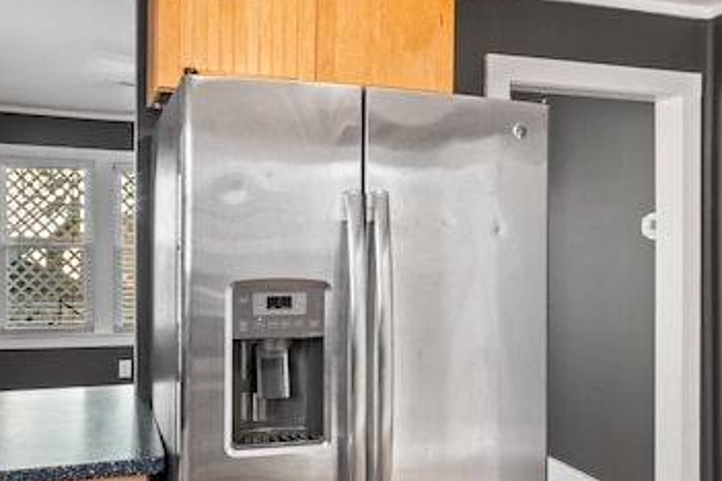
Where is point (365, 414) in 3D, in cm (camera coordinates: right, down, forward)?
(1, 39, 160)

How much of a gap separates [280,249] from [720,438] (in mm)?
2222

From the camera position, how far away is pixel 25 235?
513cm

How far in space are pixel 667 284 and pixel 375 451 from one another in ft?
6.04

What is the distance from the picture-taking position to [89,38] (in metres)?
3.28

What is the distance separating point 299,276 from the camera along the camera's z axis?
1.59 meters

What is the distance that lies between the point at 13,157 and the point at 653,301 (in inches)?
169

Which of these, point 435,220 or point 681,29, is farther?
point 681,29

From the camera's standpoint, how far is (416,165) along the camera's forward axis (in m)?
1.68

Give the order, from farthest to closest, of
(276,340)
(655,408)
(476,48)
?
(655,408) > (476,48) > (276,340)

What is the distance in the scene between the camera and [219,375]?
1.53m

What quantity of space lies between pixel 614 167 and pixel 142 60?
2400 mm

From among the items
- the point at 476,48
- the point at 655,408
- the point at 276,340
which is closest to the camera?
the point at 276,340

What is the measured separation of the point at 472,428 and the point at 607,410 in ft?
7.10

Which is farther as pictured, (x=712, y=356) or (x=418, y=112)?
(x=712, y=356)

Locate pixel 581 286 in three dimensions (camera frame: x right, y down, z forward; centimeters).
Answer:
(117, 25, 385)

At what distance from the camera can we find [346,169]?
1.63m

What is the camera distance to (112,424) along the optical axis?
1.90 m

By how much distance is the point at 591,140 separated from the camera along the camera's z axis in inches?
148

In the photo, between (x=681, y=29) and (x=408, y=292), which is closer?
(x=408, y=292)

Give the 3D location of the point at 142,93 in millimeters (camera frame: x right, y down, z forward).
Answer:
(-684, -459, 2218)

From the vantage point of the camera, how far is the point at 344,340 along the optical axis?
1.61m

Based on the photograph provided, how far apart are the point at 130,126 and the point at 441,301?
4.30 meters
